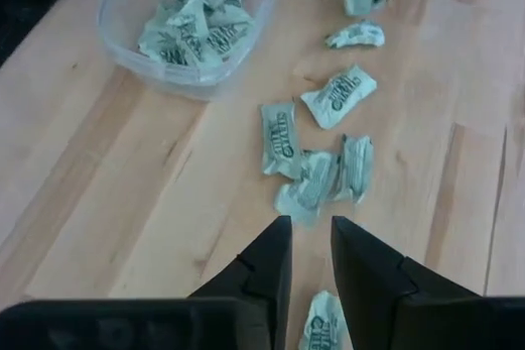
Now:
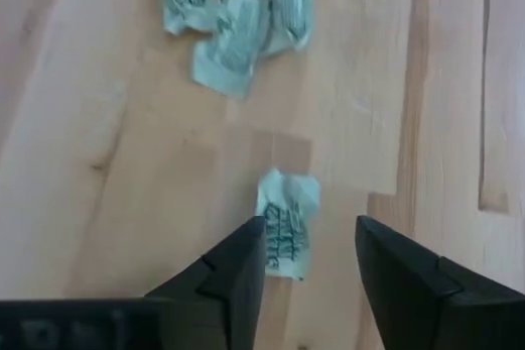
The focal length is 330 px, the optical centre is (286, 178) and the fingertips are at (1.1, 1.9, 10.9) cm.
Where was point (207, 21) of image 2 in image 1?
[293, 170]
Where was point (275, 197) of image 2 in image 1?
[321, 312]
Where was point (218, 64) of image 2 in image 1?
[295, 201]
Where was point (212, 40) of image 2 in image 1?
[294, 185]
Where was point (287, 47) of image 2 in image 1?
[347, 200]
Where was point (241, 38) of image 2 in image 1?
[314, 186]
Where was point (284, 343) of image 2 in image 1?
out of view
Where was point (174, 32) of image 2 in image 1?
[268, 173]
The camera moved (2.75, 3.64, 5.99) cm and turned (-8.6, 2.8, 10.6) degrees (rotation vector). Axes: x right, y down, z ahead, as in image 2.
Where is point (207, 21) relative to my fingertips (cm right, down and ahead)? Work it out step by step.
Match in image 1: (293, 170)
Lens distortion: small
Corrected for the turn = (293, 170) rotated by (8.6, -2.8, -10.6) degrees = (271, 120)
Shift in y = 120 - 21 = 99 px
Pixels from centre = 120 - 178 = -58 px
Depth = (focal length × move down - pixels from centre × move ahead) / shift = (330 × 3.64 - (-58) × 5.99) / 99 = (1201.2 - (-347.42)) / 99 = 1548.62 / 99 = 15.6 cm
Right of the camera = (x - centre x) × depth / focal length = (207 - 286) × 15.6 / 330 = -3.7 cm
Down from the camera = (y - centre y) × depth / focal length = (21 - 178) × 15.6 / 330 = -7.4 cm
From the fingertips = (right, down, depth) - fingertips = (-3.7, -7.4, 15.6) - (1.1, 1.9, 10.9) = (-4.8, -9.3, 4.7) cm
If I closed now, would that point be between the fingertips? no
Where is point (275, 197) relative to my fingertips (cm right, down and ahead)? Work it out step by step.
Match in image 1: (321, 312)
Lens distortion: small
Corrected for the turn = (321, 312) rotated by (8.6, -2.8, -10.6) degrees = (322, 250)
Shift in y = 250 - 197 = 53 px
Pixels from centre = 250 - 178 = 72 px
Depth = (focal length × move down - pixels from centre × move ahead) / shift = (330 × 3.64 - 72 × 5.99) / 53 = (1201.2 - 431.28) / 53 = 769.92 / 53 = 14.5 cm
Right of the camera = (x - centre x) × depth / focal length = (275 - 286) × 14.5 / 330 = -0.5 cm
Down from the camera = (y - centre y) × depth / focal length = (197 - 178) × 14.5 / 330 = 0.8 cm
From the fingertips = (right, down, depth) - fingertips = (-0.5, 0.8, 14.5) - (1.1, 1.9, 10.9) = (-1.6, -1.1, 3.6) cm
If I closed now, would that point be between the fingertips? no
